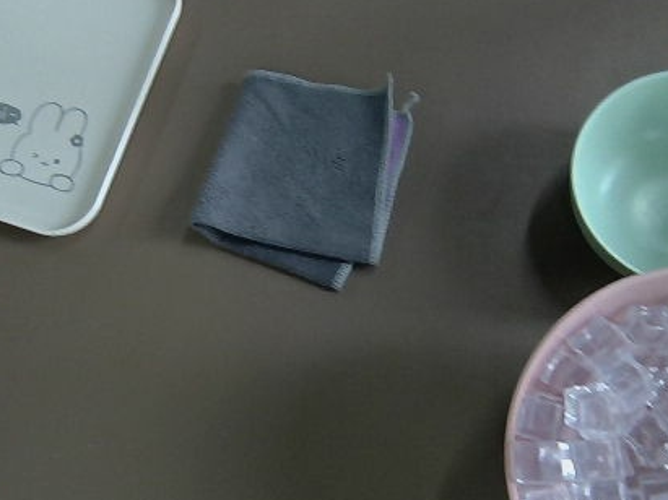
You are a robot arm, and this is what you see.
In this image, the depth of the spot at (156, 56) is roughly 55.1 cm.
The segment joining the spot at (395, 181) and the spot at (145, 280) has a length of 18.3 cm.
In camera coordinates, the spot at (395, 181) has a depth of 51.1 cm.
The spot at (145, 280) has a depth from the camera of 50.8 cm.
